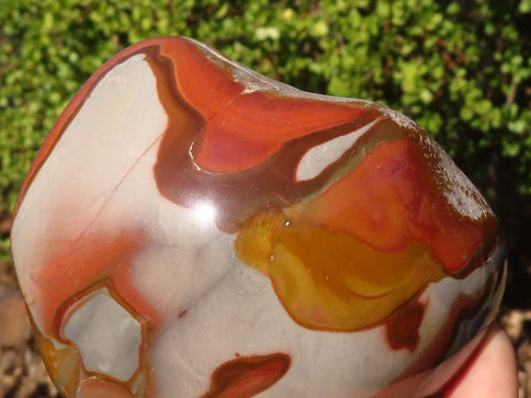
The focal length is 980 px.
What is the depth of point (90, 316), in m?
0.218
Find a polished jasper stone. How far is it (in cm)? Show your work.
Pixel: (246, 258)
Edges: (15, 212), (496, 304)
Apparent size = sqrt((496 - 15)^2 + (304 - 212)^2) = 490 px
Physical size: about 10.8 cm
Depth = focal length * physical size / apparent size = 980 * 10.8 / 490 = 21.6 cm
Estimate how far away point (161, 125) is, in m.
0.218
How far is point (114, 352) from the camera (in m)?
0.217
